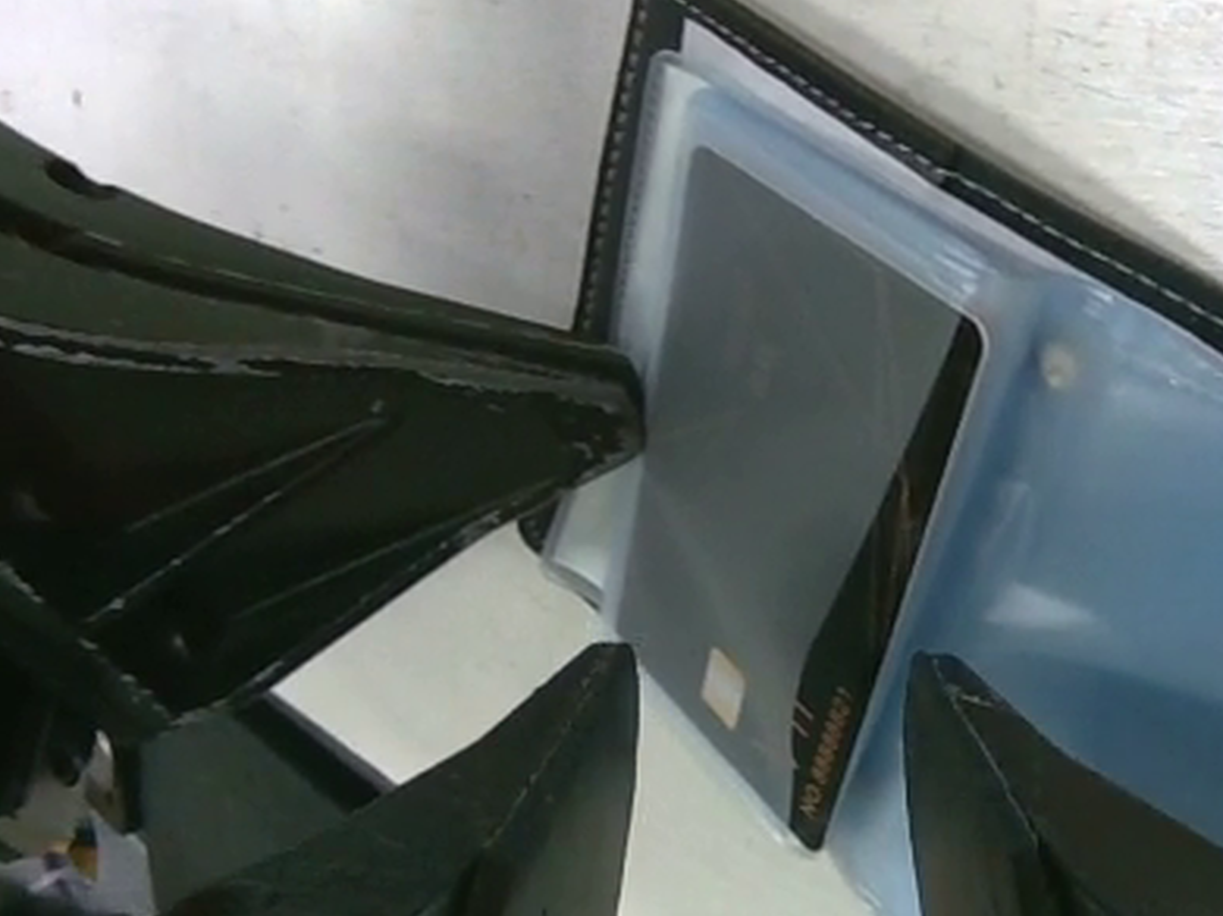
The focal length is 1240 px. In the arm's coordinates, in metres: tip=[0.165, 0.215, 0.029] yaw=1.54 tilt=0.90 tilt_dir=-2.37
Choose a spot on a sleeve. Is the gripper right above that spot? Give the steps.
Sleeve: at (785, 462)
Spot straight below the gripper: (858, 631)
Gap right in the image ≈ -0.014 m
Gap up in the image ≈ 0.021 m
Image right, in the arm's axes = (cos(yaw), sin(yaw)) = (cos(1.54), sin(1.54)) = (0.031, 1.000)
Image up, in the arm's axes = (-sin(yaw), cos(yaw)) = (-1.000, 0.031)
Move = gap right × image right + gap up × image up = -0.014 × (0.031, 1.000) + 0.021 × (-1.000, 0.031) = (-0.021, -0.013) m
New position = tip + move = (0.165, 0.215) + (-0.021, -0.013) = (0.144, 0.202) m
Length of the move = √((-0.021)² + (-0.013)²) = 0.025 m
Lined up (within 0.02 m)? 0.025 ≥ 0.02, so no
